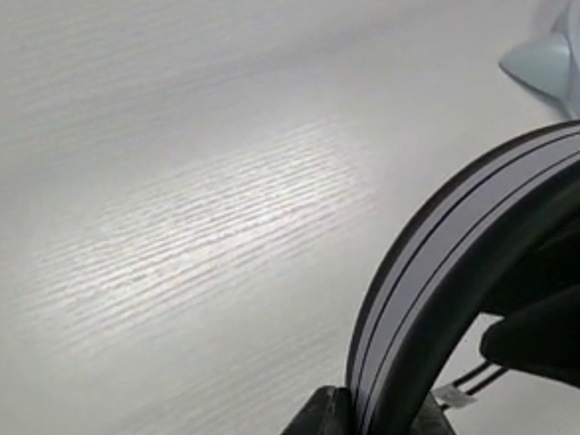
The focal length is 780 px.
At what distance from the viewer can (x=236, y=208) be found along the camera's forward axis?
0.442 m

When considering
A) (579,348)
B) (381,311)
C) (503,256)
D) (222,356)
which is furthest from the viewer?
(222,356)

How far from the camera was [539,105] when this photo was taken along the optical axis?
523mm

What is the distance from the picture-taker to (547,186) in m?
0.111

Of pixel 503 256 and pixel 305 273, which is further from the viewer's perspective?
pixel 305 273

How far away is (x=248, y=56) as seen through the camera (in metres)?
0.478

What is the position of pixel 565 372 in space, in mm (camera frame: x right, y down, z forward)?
(90, 51, 242)

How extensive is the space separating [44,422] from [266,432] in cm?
10.7

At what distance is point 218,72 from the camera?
46.9 centimetres

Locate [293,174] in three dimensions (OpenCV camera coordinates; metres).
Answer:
(0.003, -0.024, 0.458)

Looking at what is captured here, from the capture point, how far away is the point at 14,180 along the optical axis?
417 millimetres

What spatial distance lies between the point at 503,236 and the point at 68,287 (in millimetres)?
327

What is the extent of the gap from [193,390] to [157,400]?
0.018 metres

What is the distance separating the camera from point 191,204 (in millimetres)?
436

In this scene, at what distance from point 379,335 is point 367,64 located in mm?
387

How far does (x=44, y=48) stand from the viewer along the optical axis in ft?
1.469

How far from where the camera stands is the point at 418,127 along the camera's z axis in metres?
0.492

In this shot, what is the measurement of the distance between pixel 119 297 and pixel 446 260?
0.309m

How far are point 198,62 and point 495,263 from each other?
0.380 metres

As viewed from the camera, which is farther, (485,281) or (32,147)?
(32,147)

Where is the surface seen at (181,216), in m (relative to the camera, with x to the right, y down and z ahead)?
(-0.057, 0.001, 0.432)

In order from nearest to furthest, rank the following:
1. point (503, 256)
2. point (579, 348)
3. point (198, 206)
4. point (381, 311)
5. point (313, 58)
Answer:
point (503, 256), point (381, 311), point (579, 348), point (198, 206), point (313, 58)

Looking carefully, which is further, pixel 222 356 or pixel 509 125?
pixel 509 125
